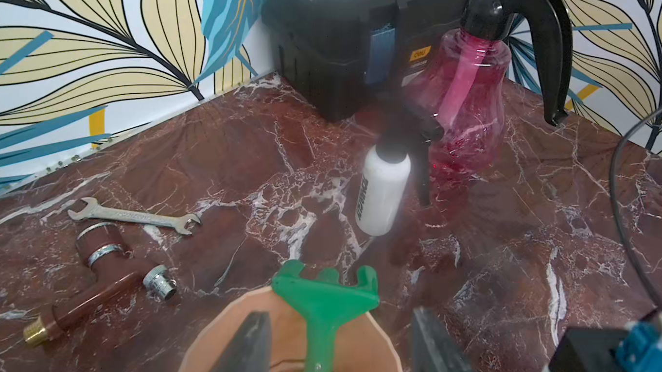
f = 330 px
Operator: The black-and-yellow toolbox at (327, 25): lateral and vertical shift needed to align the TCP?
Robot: 1.4 centimetres to the left, 2.0 centimetres up
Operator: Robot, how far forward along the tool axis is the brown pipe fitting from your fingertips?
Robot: 15.3 centimetres
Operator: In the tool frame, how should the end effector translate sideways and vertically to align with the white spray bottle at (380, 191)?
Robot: 4.4 centimetres to the right, 11.3 centimetres down
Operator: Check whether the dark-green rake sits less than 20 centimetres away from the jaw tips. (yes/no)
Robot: yes
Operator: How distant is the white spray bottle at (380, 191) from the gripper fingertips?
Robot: 25.1 centimetres
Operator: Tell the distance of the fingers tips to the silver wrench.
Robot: 37.6 centimetres
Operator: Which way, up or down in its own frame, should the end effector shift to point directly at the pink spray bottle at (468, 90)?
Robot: down
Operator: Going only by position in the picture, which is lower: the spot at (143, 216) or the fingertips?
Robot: the fingertips
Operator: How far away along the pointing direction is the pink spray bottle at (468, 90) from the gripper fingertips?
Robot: 30.1 centimetres
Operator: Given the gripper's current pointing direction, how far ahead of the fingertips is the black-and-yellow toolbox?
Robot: 37.4 centimetres
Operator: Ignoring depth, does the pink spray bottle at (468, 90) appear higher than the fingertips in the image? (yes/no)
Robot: yes
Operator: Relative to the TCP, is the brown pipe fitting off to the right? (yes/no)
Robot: no
